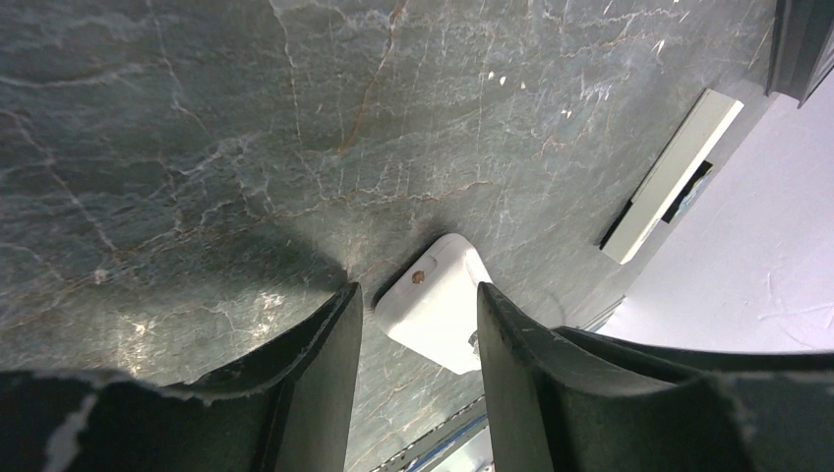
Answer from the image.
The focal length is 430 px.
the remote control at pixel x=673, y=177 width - 3.2 cm
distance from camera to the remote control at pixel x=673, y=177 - 33.6 cm
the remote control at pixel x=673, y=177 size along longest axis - 15.0 cm
